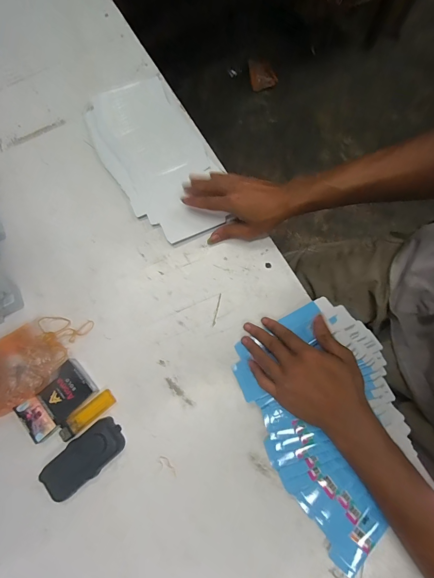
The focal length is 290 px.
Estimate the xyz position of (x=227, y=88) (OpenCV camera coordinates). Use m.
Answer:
(0.047, -0.900, 1.307)

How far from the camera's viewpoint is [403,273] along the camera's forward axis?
43.0cm

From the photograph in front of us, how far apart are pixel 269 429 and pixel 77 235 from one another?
1.357ft

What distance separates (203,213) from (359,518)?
1.486ft

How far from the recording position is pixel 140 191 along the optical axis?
48.7cm

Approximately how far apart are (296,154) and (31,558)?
1.472 metres

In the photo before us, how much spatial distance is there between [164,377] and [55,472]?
178mm

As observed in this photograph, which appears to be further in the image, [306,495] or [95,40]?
[95,40]

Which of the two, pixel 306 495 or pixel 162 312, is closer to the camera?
pixel 306 495

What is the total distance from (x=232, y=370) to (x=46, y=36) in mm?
761

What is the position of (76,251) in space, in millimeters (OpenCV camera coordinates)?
(-228, -61, 473)

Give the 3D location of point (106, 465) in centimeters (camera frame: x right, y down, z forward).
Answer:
(-14.6, 23.3, 38.4)

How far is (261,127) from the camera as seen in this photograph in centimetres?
131.4

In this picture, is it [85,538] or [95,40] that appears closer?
[85,538]

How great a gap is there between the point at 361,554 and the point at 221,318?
0.324 m

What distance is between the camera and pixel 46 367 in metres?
0.401

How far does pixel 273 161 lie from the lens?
133.5 centimetres

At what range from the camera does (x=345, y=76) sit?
1.449 m

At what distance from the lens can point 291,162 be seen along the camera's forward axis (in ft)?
4.364

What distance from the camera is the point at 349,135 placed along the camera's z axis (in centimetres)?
130.4

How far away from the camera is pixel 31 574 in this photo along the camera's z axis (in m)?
0.353
